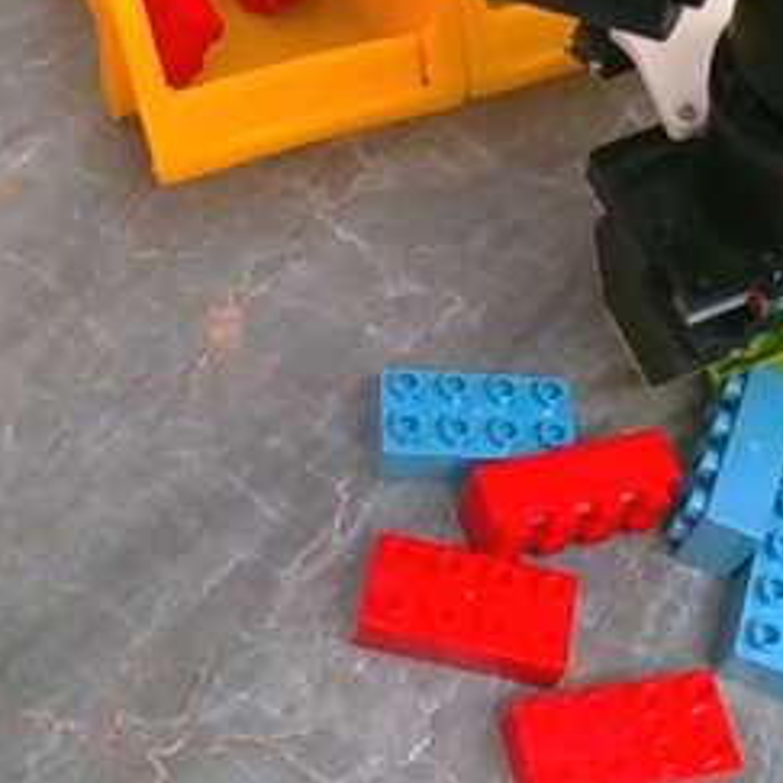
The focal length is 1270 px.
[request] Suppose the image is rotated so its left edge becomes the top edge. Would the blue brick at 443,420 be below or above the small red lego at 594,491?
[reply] Above
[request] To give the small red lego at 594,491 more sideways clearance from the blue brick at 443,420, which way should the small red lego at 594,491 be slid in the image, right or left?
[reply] Right
